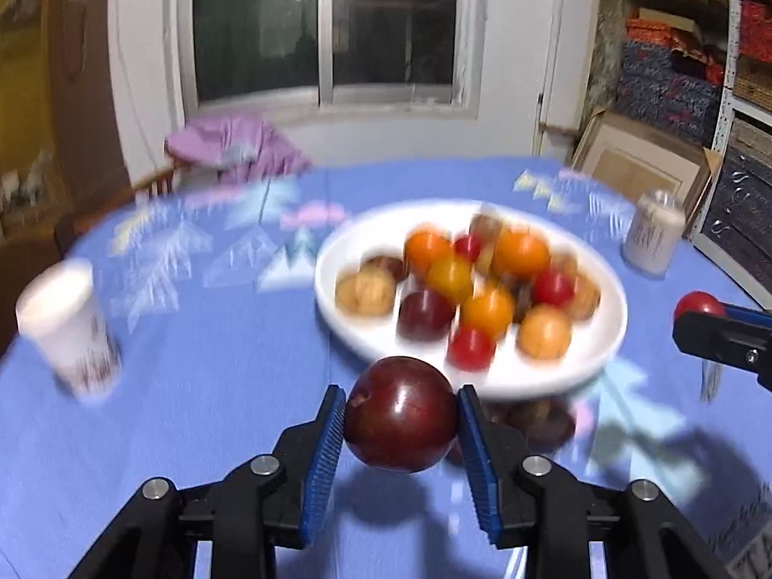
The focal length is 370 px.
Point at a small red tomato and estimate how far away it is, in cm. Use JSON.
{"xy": [470, 346], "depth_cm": 22.5}
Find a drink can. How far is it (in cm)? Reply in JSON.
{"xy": [656, 227], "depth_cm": 32.7}
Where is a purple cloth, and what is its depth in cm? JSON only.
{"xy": [243, 146], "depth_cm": 90.7}
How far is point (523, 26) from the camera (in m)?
1.093
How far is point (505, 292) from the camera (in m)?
0.275
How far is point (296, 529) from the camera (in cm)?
6.1
